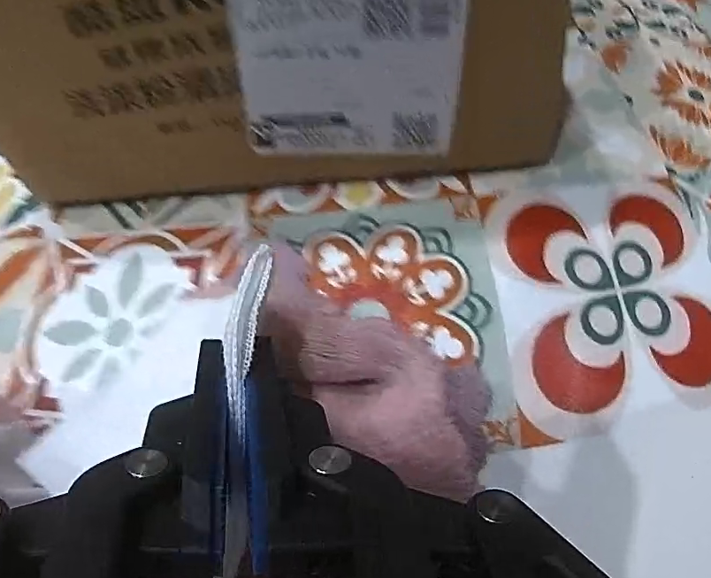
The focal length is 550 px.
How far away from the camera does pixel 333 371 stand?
0.375 feet

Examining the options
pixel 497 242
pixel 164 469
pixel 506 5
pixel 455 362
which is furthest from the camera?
pixel 497 242

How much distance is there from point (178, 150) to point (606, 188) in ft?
0.554

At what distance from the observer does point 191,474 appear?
0.075 metres

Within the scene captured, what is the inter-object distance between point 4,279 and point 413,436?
190 millimetres

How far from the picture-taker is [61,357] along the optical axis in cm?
18.0

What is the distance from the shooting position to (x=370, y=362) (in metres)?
0.117

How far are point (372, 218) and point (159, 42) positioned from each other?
9.9 cm

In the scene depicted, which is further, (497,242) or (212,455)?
(497,242)

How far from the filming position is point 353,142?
0.191m

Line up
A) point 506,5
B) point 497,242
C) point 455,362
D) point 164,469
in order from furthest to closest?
1. point 497,242
2. point 455,362
3. point 506,5
4. point 164,469

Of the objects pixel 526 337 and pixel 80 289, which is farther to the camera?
pixel 80 289

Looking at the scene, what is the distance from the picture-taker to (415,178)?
211 mm

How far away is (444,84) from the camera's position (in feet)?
0.557

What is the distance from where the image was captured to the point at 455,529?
7.2cm

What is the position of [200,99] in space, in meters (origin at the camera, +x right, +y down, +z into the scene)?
(-0.051, -0.064, 0.171)

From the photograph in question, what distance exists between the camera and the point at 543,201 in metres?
0.200

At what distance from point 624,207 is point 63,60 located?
0.213 meters

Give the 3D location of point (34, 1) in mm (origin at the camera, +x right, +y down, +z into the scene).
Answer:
(-98, -89, 131)

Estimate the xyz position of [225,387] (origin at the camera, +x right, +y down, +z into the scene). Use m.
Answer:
(-0.024, 0.019, 0.099)

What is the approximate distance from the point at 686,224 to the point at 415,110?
0.389 feet

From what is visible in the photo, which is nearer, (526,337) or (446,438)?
(446,438)

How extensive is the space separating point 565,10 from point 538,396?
0.118 meters
